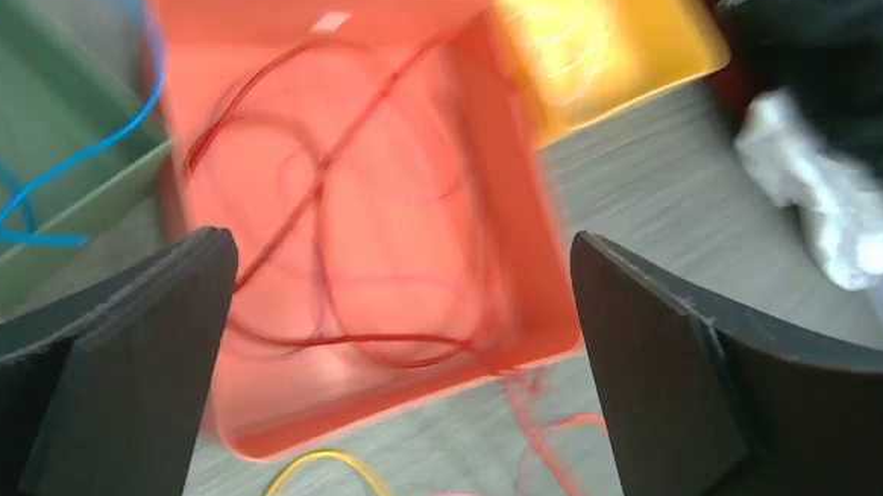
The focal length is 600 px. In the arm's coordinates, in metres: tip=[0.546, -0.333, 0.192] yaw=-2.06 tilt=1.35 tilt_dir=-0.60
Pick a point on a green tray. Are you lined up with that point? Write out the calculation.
Green tray: at (65, 216)
Where the gripper would land, going straight down: (250, 344)
Gap right in the image ~ -0.081 m
Gap up in the image ~ 0.025 m
Image right, in the arm's axes = (cos(yaw), sin(yaw)) = (cos(-2.06), sin(-2.06)) = (-0.470, -0.883)
Image up, in the arm's axes = (-sin(yaw), cos(yaw)) = (0.883, -0.470)
Move = gap right * image right + gap up * image up = -0.081 * (-0.470, -0.883) + 0.025 * (0.883, -0.470) = (0.060, 0.060) m
Goal = tip + move = (0.546, -0.333) + (0.060, 0.060) = (0.606, -0.273) m
Distance to move = sqrt(0.060**2 + 0.060**2) = 0.085 m
Lined up (within 0.02 m)? 0.085 >= 0.02, so no
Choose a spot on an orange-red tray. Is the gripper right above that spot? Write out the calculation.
Orange-red tray: at (202, 35)
Where the gripper would land, going straight down: (250, 344)
Gap right in the image ~ -0.047 m
Gap up in the image ~ 0.140 m
Image right, in the arm's axes = (cos(yaw), sin(yaw)) = (cos(-2.06), sin(-2.06)) = (-0.470, -0.883)
Image up, in the arm's axes = (-sin(yaw), cos(yaw)) = (0.883, -0.470)
Move = gap right * image right + gap up * image up = -0.047 * (-0.470, -0.883) + 0.140 * (0.883, -0.470) = (0.146, -0.024) m
Goal = tip + move = (0.546, -0.333) + (0.146, -0.024) = (0.692, -0.357) m
Distance to move = sqrt(0.146**2 + (-0.024)**2) = 0.148 m
Lined up (within 0.02 m)? 0.148 >= 0.02, so no
